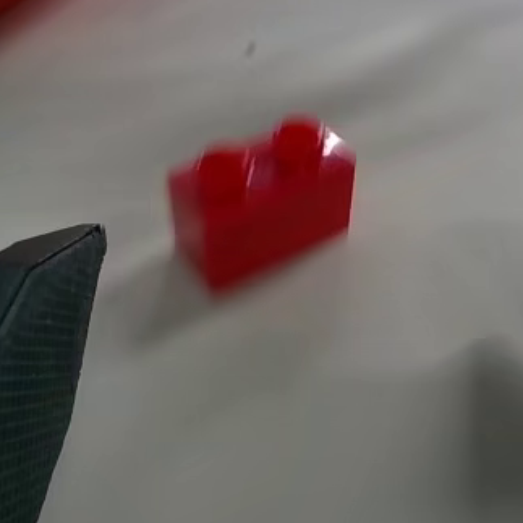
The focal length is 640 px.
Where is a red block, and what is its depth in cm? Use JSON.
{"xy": [255, 201], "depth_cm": 11.1}
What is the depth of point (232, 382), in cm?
10.8
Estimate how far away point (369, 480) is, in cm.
9.5
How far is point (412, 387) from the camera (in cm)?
10.6
